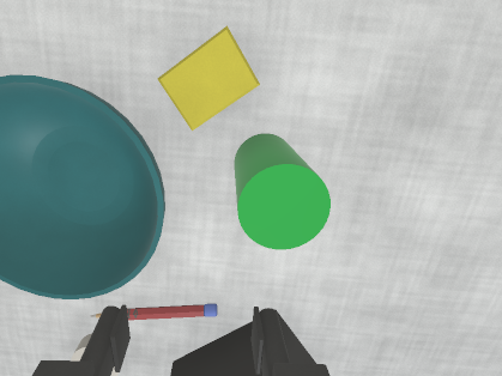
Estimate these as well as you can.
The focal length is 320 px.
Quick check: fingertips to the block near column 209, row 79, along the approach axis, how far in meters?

0.060 m

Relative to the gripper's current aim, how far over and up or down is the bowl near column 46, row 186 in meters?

left 0.097 m / up 0.044 m

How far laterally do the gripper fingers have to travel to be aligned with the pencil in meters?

left 0.021 m

